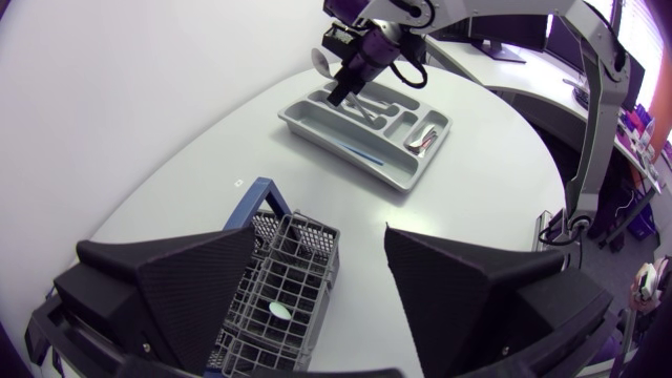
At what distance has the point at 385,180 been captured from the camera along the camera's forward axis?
0.440 metres

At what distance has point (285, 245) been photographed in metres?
0.280

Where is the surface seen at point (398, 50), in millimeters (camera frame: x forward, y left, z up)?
(262, -91, 151)

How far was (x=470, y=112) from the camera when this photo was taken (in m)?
0.619

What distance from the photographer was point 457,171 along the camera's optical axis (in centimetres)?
47.7

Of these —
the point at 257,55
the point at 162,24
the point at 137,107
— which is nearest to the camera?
the point at 162,24

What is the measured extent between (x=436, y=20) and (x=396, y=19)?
4.6 cm

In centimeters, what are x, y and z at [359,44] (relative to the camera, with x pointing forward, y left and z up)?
(29.1, -4.6, 17.4)

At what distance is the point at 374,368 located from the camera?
9.98 inches

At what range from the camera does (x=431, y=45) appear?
1099mm

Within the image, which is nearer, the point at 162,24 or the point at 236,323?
the point at 236,323

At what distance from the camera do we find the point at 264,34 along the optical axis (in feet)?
2.176

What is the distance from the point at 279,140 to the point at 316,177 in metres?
0.161

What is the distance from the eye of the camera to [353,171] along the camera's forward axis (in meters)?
0.501

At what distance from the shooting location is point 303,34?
798mm

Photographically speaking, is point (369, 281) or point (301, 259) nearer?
point (301, 259)

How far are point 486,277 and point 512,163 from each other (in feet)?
2.058

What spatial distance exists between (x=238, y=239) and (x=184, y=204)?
1.595 ft

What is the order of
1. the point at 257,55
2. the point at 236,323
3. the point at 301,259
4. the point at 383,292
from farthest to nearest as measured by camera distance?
the point at 257,55, the point at 383,292, the point at 301,259, the point at 236,323

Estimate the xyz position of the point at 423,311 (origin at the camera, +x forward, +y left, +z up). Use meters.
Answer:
(0.066, -0.033, -0.047)

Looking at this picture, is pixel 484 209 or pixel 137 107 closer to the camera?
pixel 484 209

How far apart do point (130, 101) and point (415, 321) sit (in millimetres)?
669

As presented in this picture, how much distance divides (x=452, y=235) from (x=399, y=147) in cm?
21.0
